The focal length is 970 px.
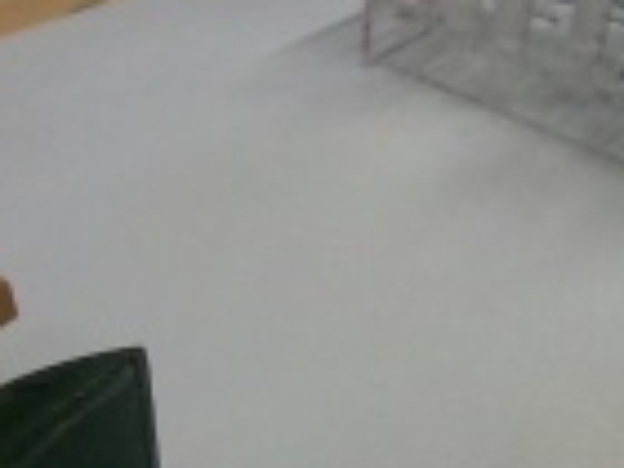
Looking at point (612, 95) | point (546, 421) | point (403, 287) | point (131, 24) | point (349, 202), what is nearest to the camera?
point (546, 421)

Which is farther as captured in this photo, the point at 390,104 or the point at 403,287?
the point at 390,104

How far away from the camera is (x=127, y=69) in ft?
1.437

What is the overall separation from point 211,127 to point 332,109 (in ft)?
0.164

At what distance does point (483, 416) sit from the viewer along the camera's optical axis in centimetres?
27.7

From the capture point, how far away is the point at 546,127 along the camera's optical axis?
0.406 m

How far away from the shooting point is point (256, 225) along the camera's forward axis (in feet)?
1.157

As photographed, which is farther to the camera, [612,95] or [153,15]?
[153,15]

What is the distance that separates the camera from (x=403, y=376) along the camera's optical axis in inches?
11.47

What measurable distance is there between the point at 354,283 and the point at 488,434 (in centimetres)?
7.7

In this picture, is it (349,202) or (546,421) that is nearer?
(546,421)

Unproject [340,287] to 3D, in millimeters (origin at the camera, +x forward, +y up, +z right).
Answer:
(325, -18, 10)

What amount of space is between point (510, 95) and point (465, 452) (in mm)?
199

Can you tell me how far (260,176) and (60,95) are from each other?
0.304ft

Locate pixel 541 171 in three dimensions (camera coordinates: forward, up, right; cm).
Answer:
(38.5, 2.6, 9.2)

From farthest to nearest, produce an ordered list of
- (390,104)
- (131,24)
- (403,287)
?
(131,24) → (390,104) → (403,287)

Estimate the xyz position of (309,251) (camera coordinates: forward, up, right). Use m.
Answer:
(0.341, -0.006, 0.000)

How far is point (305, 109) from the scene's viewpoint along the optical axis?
0.418 metres

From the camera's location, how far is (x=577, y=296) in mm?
323

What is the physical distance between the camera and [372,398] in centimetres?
28.3

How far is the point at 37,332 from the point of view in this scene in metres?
0.306

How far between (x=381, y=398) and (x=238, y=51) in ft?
0.721

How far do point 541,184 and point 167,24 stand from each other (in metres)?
0.193
